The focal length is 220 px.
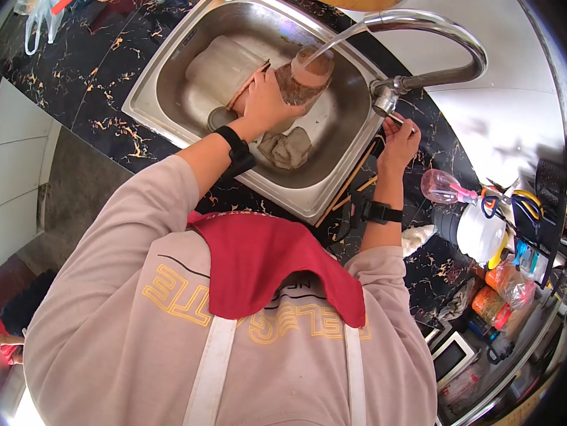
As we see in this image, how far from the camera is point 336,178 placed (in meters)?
0.458

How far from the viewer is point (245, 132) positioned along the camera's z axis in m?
0.319

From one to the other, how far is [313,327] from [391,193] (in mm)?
267

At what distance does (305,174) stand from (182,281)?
1.673ft

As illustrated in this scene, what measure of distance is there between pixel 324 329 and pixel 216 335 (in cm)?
9.8

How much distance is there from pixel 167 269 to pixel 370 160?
457 mm

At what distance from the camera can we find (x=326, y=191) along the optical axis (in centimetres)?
46.0

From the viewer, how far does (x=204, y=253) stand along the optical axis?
20.0cm

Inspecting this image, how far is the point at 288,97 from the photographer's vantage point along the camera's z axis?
391mm

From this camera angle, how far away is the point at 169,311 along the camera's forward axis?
0.452 feet

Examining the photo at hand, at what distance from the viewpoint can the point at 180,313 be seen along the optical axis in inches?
5.60

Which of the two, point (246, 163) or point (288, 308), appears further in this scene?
point (246, 163)

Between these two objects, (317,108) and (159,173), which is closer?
(159,173)

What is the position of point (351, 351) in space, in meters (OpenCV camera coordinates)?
(0.065, 0.126, 0.163)

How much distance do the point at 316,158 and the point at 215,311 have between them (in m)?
0.528

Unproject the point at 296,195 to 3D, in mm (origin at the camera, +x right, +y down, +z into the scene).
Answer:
(27, -38, 462)

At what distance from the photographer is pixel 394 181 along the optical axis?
0.339m

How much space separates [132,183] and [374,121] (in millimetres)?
473

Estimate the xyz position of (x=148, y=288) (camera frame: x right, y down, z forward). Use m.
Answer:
(-0.097, 0.056, 0.129)

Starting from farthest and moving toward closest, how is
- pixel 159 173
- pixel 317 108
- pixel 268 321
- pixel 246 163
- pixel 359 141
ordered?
pixel 317 108
pixel 359 141
pixel 246 163
pixel 159 173
pixel 268 321

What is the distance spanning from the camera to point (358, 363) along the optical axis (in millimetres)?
155

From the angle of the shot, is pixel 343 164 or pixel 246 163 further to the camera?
pixel 343 164

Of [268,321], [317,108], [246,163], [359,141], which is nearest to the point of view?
[268,321]
